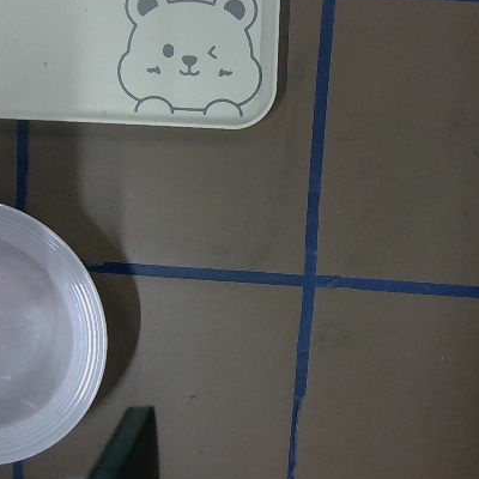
How should the gripper move laterally to back off from the tray located at 70,24: to the right or to the left?

right

Is the round plate located at 11,401 within 17 cm of the gripper's fingertips in a straight line? True or false?

false

